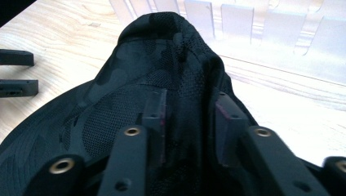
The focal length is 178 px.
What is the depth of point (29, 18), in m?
0.370
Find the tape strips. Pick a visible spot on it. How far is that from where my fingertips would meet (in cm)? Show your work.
Where the fingertips would meet: at (186, 111), depth ~ 11.2 cm
Tape strips: at (245, 20), depth ~ 15.7 cm
Ahead = object depth - fingertip depth = 15.7 - 11.2 = 4.5 cm
Right of the fingertips ~ 5.6 cm
Down from the fingertips ~ -7.8 cm
Distance = sqrt(ahead**2 + right**2 + down**2) = sqrt(4.5**2 + 5.6**2 + (-7.8)**2) = 10.6 cm
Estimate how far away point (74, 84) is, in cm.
24.1
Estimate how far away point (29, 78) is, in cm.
27.0
